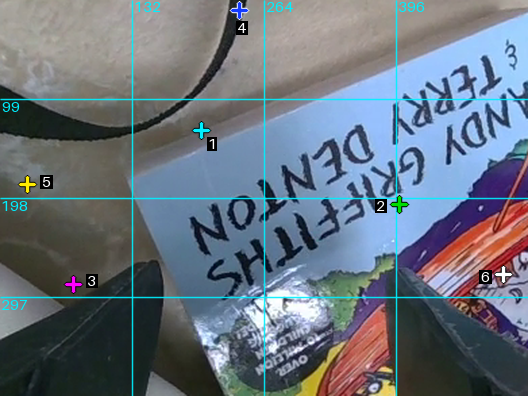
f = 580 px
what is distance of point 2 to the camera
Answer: 6.6 in or so.
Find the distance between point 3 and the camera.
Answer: That's 6.6 in.
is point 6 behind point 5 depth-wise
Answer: Yep.
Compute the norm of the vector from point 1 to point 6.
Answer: 4.2 in or so.
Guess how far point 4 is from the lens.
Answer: About 6.2 in from the camera.
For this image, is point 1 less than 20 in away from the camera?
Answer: Yep.
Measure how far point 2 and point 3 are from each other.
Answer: Somewhere around 3.8 in.
